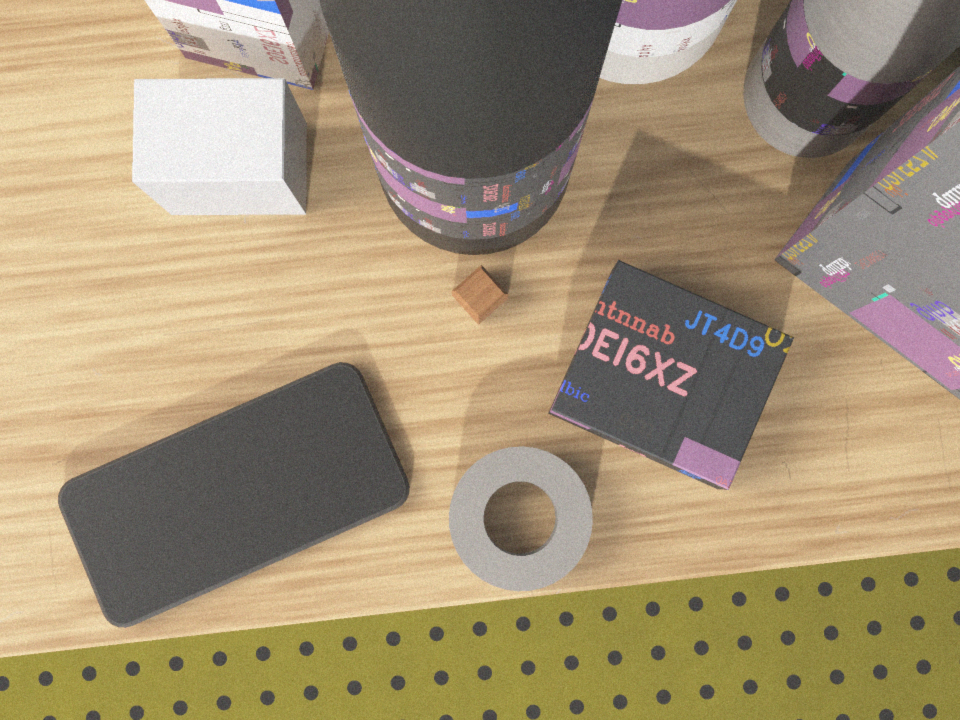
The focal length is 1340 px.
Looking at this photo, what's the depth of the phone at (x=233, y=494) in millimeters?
587 mm
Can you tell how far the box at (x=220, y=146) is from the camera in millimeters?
538 mm
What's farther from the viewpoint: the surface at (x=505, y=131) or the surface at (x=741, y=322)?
The surface at (x=741, y=322)
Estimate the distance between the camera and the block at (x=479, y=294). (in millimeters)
586 mm
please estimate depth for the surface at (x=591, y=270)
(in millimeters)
604 mm
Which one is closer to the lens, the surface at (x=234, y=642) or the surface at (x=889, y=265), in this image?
The surface at (x=889, y=265)
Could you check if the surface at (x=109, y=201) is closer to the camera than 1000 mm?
Yes
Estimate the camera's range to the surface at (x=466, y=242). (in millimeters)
574 mm
